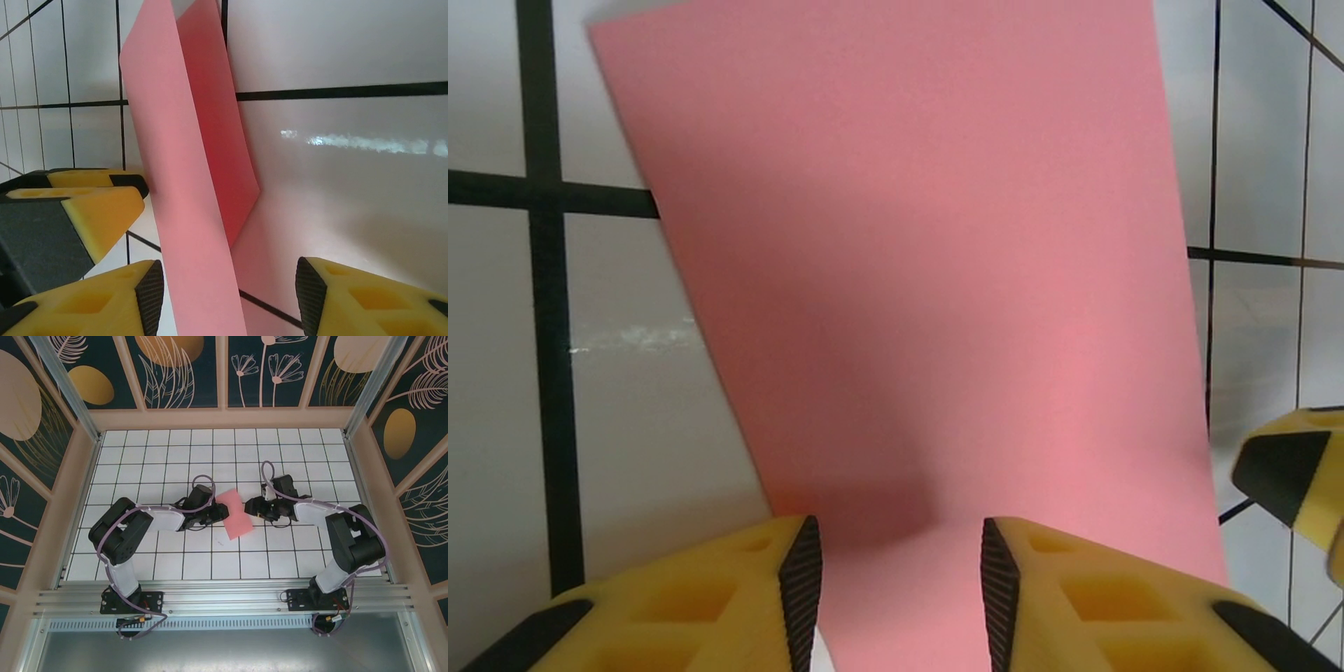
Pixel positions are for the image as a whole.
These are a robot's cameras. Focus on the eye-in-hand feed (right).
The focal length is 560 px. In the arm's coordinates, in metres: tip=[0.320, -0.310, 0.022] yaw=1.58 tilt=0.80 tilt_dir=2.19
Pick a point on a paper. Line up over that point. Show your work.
Paper: at (911, 280)
Where the gripper would land: (859, 522)
Gap right in the image ~ 0.011 m
Gap up in the image ~ 0.045 m
Image right, in the arm's axes = (cos(yaw), sin(yaw)) = (cos(1.58), sin(1.58)) = (-0.009, 1.000)
Image up, in the arm's axes = (-sin(yaw), cos(yaw)) = (-1.000, -0.009)
Move = gap right * image right + gap up * image up = 0.011 * (-0.009, 1.000) + 0.045 * (-1.000, -0.009) = (-0.045, 0.011) m
Goal = tip + move = (0.320, -0.310) + (-0.045, 0.011) = (0.275, -0.299) m
Length of the move = sqrt((-0.045)**2 + 0.011**2) = 0.046 m
Lined up before the move (within 0.02 m)? 0.046 >= 0.02, so no
